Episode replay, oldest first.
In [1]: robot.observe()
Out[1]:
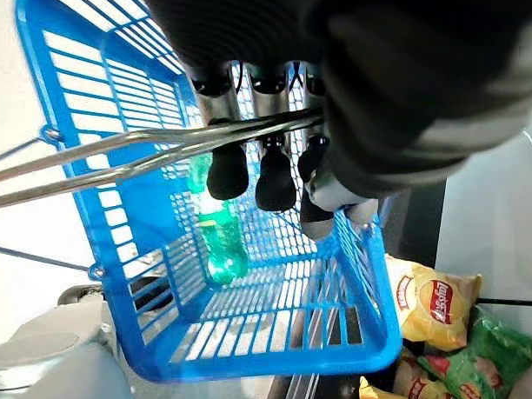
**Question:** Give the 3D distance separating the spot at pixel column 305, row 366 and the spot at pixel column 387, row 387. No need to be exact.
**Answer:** 0.46m

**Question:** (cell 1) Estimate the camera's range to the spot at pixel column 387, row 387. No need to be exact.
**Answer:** 0.55m

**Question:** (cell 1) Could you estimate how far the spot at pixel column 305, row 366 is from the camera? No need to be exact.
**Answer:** 0.23m

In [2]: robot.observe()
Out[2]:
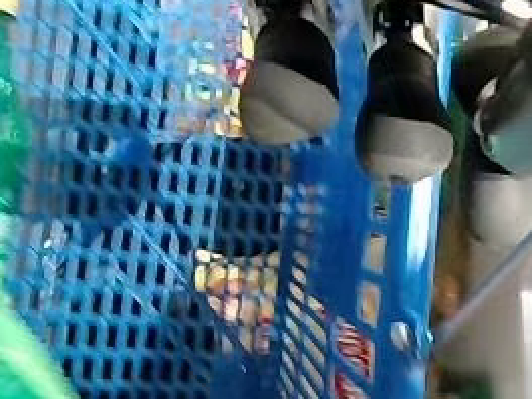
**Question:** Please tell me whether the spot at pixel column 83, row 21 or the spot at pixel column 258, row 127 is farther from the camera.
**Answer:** the spot at pixel column 83, row 21

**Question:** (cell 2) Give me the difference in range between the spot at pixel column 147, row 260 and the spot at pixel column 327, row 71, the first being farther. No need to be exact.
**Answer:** 0.31m

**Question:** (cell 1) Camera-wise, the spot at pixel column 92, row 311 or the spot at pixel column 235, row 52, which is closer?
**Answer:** the spot at pixel column 235, row 52

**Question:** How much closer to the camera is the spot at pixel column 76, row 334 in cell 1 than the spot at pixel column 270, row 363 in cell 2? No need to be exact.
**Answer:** 0.18m

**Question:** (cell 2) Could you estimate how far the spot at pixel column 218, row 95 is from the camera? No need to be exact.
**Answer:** 0.43m

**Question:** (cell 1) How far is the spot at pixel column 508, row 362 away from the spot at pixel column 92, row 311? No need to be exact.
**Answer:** 0.64m

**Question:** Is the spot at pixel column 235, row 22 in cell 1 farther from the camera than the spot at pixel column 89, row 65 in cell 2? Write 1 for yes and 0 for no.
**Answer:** 0

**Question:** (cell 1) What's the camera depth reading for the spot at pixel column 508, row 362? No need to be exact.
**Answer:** 0.44m

